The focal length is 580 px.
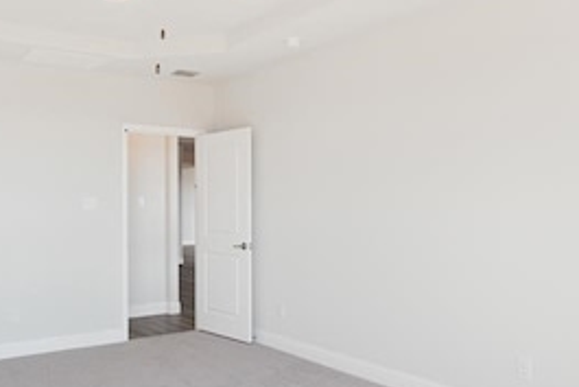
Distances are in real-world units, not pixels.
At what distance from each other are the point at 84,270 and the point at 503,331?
3618mm

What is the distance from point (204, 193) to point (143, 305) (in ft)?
6.24

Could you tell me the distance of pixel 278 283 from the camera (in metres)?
5.34

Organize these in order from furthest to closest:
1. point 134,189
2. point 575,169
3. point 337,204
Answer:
point 134,189, point 337,204, point 575,169

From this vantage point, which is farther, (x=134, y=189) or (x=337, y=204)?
(x=134, y=189)

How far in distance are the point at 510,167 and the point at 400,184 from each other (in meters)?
0.83

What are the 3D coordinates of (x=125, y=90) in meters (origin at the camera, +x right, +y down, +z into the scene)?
(-1.63, -1.00, 5.59)

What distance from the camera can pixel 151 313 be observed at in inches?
274

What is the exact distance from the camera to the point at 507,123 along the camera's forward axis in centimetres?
367

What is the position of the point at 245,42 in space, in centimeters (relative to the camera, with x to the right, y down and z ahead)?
(-38, -121, 471)

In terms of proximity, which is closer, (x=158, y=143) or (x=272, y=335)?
(x=272, y=335)

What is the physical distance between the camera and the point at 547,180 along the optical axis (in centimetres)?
348

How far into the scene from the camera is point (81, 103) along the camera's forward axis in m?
5.31

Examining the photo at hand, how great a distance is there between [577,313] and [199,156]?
12.6 ft

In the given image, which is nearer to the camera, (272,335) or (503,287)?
(503,287)

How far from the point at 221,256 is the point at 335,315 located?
1.51 m

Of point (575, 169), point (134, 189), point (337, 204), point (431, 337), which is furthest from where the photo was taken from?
point (134, 189)

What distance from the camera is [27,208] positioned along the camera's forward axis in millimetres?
4996

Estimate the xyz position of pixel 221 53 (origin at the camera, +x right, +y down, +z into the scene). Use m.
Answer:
(-0.60, -1.18, 4.95)

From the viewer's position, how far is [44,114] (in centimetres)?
511

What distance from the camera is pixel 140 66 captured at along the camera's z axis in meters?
5.24

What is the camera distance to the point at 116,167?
5.50 meters

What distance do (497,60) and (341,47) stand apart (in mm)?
1382
